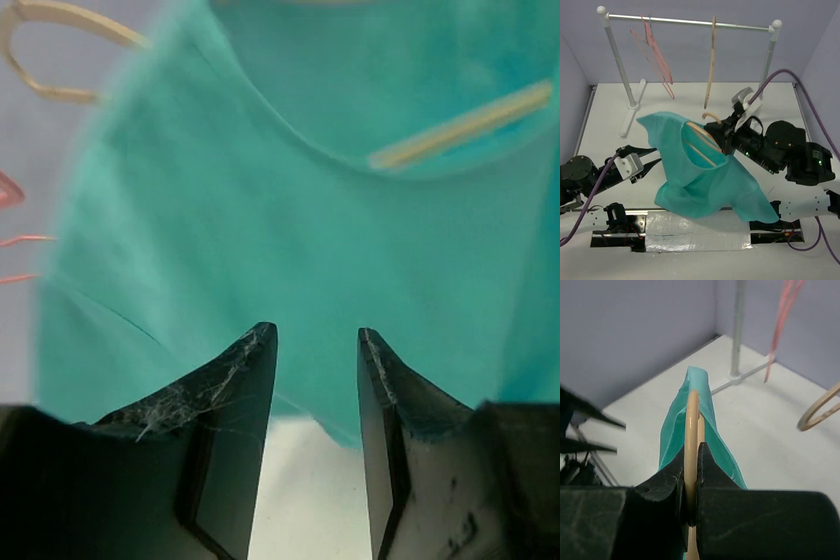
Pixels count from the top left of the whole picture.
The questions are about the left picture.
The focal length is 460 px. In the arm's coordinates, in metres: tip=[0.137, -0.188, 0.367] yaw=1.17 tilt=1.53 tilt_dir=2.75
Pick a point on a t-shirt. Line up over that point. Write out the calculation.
T-shirt: pixel (309, 222)
Where the gripper would land: (455, 525)
Gap right in the image ≈ -0.017 m
Gap up in the image ≈ 0.085 m
Image right, in the arm's axes = (cos(yaw), sin(yaw)) = (cos(1.17), sin(1.17)) = (0.390, 0.921)
Image up, in the arm's axes = (-sin(yaw), cos(yaw)) = (-0.921, 0.390)
Move = gap right × image right + gap up × image up = -0.017 × (0.390, 0.921) + 0.085 × (-0.921, 0.390) = (-0.085, 0.017) m
Goal = tip + move = (0.137, -0.188) + (-0.085, 0.017) = (0.052, -0.171) m
Distance to move = √((-0.085)² + 0.017²) = 0.087 m
Lined up already (within 0.02 m)? 0.087 ≥ 0.02, so no
